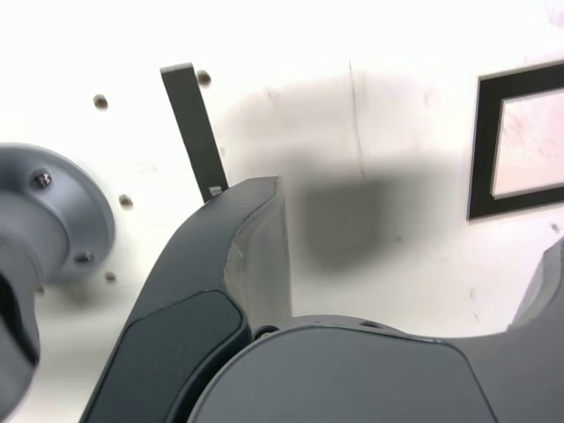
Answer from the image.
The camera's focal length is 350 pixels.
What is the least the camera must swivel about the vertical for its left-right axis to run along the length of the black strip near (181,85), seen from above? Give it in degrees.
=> 79
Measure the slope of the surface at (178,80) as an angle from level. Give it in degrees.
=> 0
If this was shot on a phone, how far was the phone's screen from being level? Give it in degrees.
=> 28
